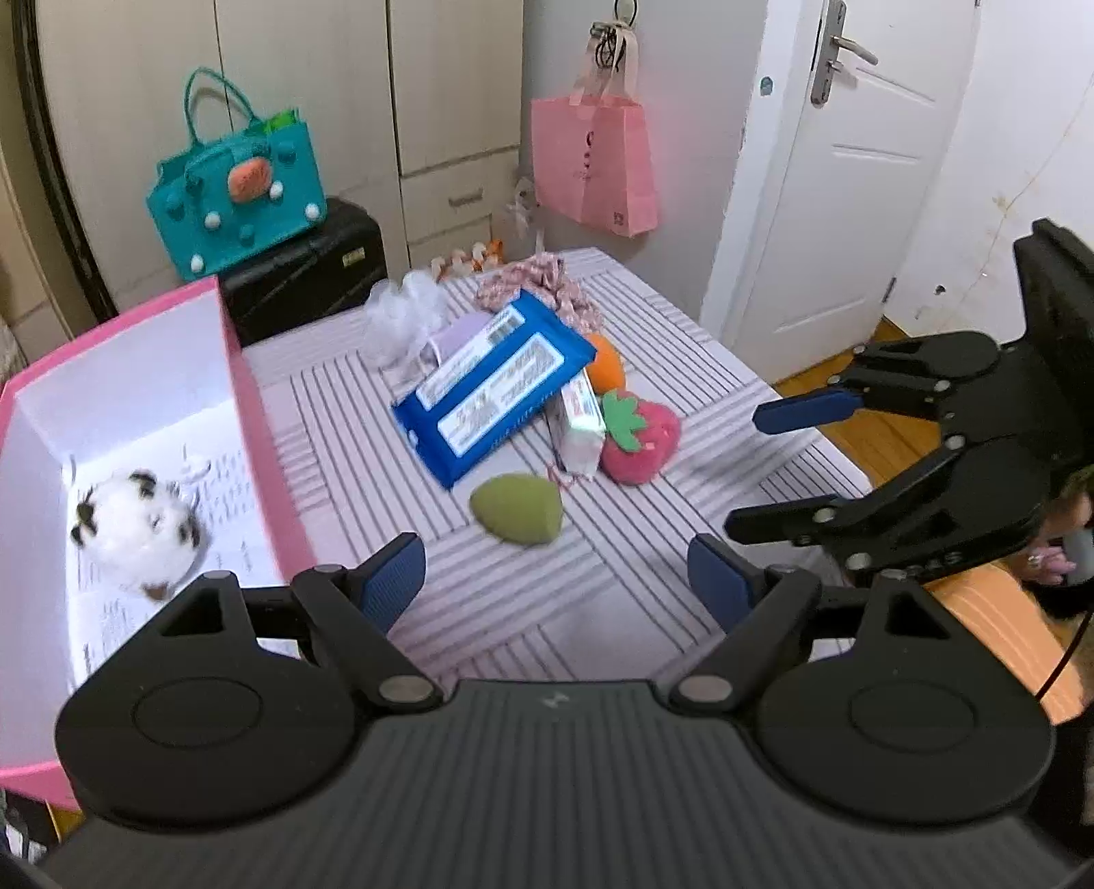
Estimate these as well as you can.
> If a tool sweeps the green sponge leftward in the camera image, does the green sponge get closer to the white panda plush at 134,531?
yes
> Sweeping your eyes left to right across the picture, which one do you see second, the white panda plush at 134,531 or the red strawberry plush at 643,438?
the red strawberry plush
